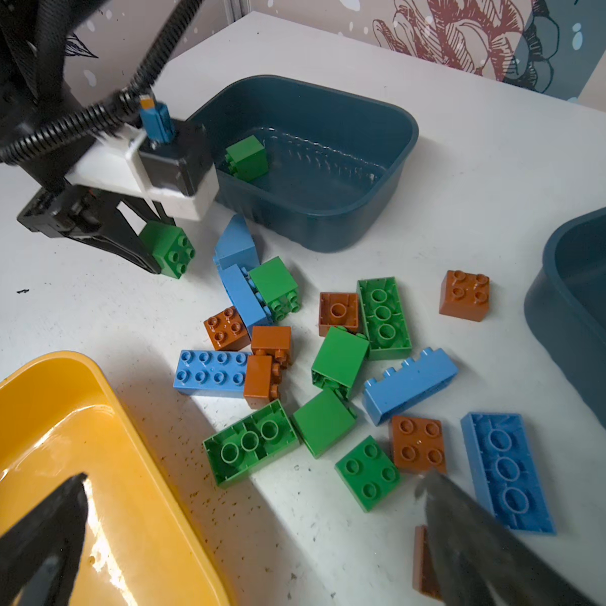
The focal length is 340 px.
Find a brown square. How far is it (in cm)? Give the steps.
Position in the image: (415, 434)
Edges: (392, 447), (443, 443)
Size in the image = √((443 − 392)² + (447 − 443)²) = 51 px
Physical size ≈ 3.3 cm
Depth = focal length × physical size ÷ size in the image = 340 × 3.3 ÷ 51 = 22.0 cm
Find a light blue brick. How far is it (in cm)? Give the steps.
Position in the image: (209, 373)
Edges: (210, 394), (212, 351)
Size in the image = √((212 − 210)² + (394 − 351)²) = 43 px
Physical size ≈ 3.4 cm
Depth = focal length × physical size ÷ size in the image = 340 × 3.4 ÷ 43 = 26.9 cm
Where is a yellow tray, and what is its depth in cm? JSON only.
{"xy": [48, 427], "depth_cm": 29.4}
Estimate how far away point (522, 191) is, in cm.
34.8
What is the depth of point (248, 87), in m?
0.430
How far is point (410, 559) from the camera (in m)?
0.214
